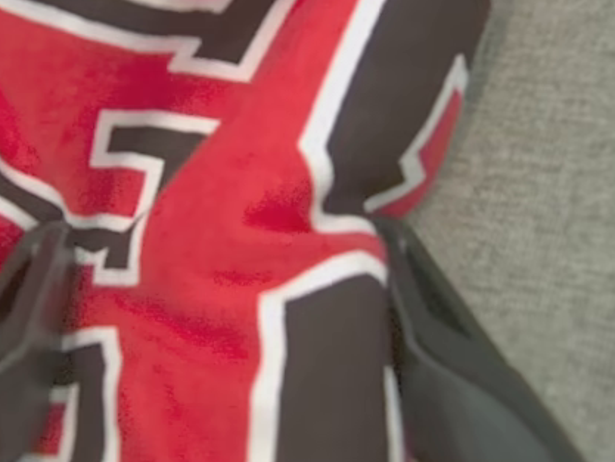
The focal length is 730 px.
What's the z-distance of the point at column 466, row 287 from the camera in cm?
Approximately 9.4 cm
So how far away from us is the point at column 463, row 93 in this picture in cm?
Approximately 10.0 cm
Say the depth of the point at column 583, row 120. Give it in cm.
Approximately 10.3 cm
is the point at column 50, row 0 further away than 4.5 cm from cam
Yes
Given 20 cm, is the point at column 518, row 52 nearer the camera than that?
Yes
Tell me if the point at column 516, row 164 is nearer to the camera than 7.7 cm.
No
